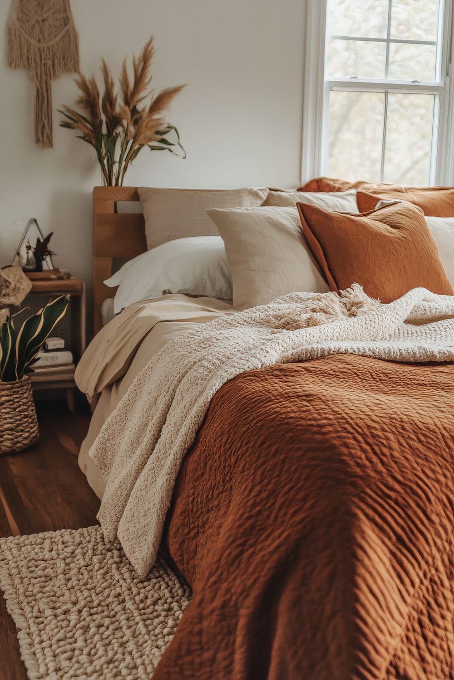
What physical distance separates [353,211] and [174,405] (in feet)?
4.85

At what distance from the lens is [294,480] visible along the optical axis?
0.86 metres

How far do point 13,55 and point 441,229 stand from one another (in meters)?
2.03

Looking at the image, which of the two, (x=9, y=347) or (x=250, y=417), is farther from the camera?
(x=9, y=347)

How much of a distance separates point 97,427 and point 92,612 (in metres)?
0.75

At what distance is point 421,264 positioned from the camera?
1951 mm

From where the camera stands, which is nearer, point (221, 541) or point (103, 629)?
point (221, 541)

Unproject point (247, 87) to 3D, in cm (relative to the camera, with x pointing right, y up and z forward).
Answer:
(10, 129, 306)

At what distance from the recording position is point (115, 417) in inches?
65.3

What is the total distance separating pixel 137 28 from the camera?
286 cm

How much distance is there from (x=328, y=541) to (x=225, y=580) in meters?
0.18

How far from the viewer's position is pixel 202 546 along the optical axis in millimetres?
1101

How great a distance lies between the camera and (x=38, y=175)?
2.83 metres

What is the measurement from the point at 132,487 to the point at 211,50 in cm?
236

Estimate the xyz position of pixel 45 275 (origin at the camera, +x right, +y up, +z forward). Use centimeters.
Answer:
(-81, 29, 267)

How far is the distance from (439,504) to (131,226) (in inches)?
87.2

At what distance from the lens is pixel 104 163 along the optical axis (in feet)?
9.13

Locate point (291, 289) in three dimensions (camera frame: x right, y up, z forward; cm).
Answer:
(21, 17, 196)

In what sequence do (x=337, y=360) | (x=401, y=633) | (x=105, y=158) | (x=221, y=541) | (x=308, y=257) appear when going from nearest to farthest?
1. (x=401, y=633)
2. (x=221, y=541)
3. (x=337, y=360)
4. (x=308, y=257)
5. (x=105, y=158)

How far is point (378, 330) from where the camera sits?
4.85 feet

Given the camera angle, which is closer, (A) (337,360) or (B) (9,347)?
(A) (337,360)

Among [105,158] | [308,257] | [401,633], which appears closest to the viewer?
[401,633]

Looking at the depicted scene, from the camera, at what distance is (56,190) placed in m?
2.87
